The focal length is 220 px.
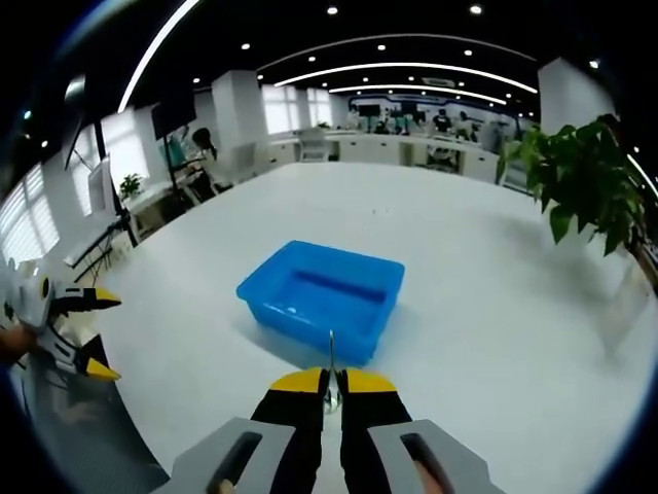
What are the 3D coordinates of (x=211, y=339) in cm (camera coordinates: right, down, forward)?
(-15.7, 10.0, 24.0)

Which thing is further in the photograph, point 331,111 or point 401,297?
point 331,111

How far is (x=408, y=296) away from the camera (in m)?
0.28

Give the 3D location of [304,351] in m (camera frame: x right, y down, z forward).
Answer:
(-0.030, 0.098, 0.225)

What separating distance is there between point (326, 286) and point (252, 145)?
2397mm

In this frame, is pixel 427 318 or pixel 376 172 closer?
pixel 427 318

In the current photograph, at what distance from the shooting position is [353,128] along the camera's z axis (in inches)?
198.46

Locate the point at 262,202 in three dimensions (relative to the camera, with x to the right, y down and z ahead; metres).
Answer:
(-0.214, -0.186, 0.633)

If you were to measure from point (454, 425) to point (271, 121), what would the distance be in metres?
6.03

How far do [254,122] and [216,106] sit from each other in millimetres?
915

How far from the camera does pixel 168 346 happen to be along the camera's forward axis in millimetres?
225

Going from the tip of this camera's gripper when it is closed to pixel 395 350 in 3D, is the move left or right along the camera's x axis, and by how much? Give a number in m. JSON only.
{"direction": "right", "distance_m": 0.065}

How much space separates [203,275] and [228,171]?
6.591 ft

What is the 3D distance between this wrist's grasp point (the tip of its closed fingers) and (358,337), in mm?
58

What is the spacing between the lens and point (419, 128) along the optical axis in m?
4.33

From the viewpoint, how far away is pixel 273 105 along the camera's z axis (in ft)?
14.46

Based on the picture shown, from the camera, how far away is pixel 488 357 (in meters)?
0.18

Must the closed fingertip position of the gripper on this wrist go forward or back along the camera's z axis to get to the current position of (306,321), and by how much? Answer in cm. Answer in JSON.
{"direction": "forward", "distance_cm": 7.6}

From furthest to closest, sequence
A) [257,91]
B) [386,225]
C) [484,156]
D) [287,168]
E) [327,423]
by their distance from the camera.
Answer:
[257,91] → [484,156] → [287,168] → [386,225] → [327,423]

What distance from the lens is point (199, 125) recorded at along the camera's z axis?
3.31 m

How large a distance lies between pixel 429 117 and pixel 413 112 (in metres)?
0.46

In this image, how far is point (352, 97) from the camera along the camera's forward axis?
507.2 centimetres

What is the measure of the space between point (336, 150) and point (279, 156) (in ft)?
3.06

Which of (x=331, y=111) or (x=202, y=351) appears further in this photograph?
(x=331, y=111)

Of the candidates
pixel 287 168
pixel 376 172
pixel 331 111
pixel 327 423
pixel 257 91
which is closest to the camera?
pixel 327 423

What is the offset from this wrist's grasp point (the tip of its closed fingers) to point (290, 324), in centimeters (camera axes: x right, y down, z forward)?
(-4.8, 0.4, 9.5)

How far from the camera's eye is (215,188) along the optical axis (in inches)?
80.97
